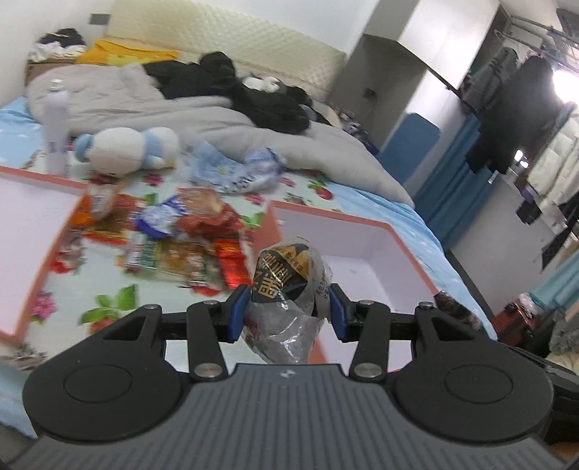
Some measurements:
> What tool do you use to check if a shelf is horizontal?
A spirit level
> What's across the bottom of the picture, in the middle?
It's a black two-fingered gripper.
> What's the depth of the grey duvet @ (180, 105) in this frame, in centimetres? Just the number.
72.3
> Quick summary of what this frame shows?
A black gripper holds a crumpled shiny packet over a bed with open bins, snack packets and clothes on it.
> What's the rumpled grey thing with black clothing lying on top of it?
It looks like a grey duvet or blanket.
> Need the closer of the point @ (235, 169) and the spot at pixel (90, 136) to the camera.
spot at pixel (90, 136)
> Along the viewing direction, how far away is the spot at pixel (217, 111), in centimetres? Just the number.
77.5
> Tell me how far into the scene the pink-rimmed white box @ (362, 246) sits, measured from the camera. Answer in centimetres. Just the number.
61.9
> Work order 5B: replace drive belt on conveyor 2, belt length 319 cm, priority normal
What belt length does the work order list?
319 cm
